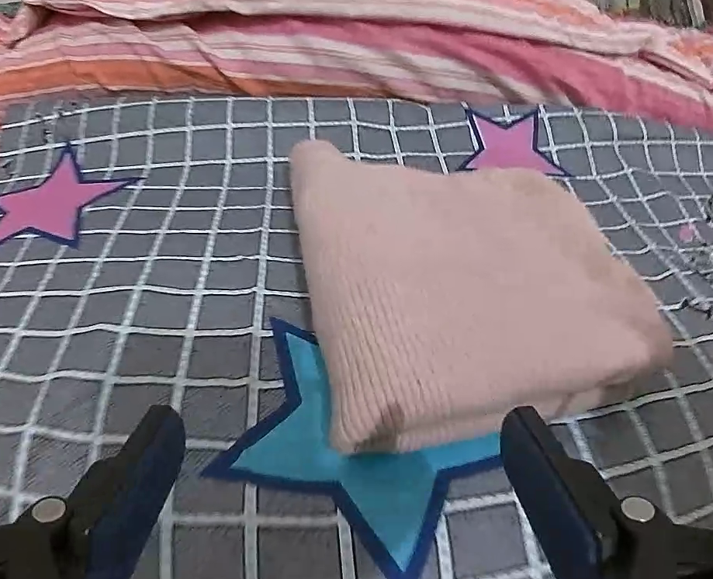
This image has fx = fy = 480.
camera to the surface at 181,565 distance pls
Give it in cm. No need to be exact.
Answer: 18 cm
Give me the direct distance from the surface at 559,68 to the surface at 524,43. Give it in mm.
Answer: 50 mm
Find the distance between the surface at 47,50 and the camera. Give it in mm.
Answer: 449 mm
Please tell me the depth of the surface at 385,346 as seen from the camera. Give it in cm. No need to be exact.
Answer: 22 cm
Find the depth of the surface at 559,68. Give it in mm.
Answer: 463 mm
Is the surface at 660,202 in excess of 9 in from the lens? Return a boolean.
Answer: true
